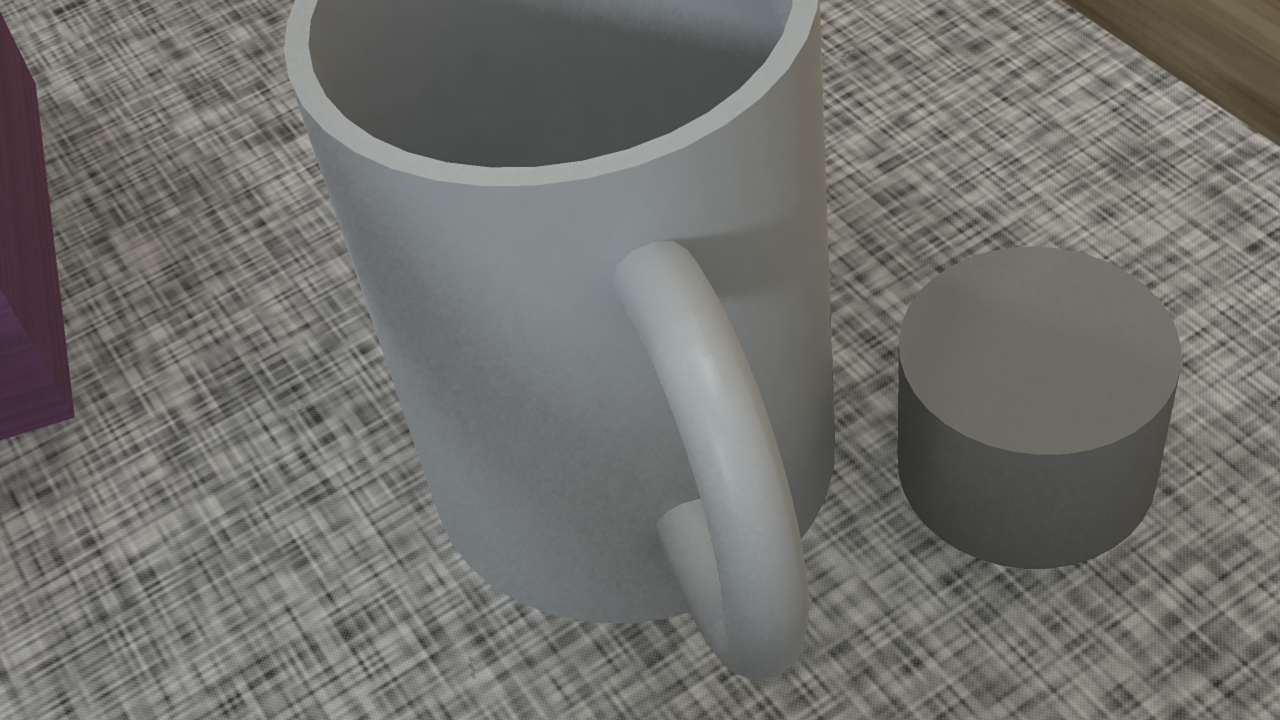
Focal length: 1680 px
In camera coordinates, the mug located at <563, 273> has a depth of 19.4 cm.
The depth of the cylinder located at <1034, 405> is 23.5 cm.
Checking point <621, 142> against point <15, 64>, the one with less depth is point <621, 142>.
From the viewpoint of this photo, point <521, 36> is 24.5 cm away.
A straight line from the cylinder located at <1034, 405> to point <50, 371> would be 16.0 cm long.
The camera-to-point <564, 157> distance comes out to 26.4 cm.
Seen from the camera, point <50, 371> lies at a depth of 28.1 cm.
